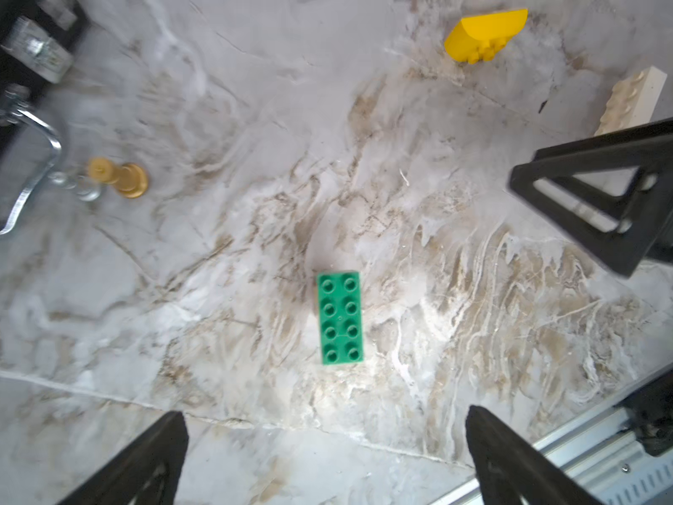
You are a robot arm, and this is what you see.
Can you tell me which is farther away, the spot at pixel [544, 344] or the spot at pixel [173, 340]?
Answer:
Farther: the spot at pixel [544, 344]
Tell me which of the spot at pixel [169, 54] and the spot at pixel [596, 407] sits nearer to the lens.
Answer:
I'd say the spot at pixel [169, 54].
The spot at pixel [567, 217] is how far from the spot at pixel [596, 407]? I need it in meters.
Answer:
Close to 0.284 m.
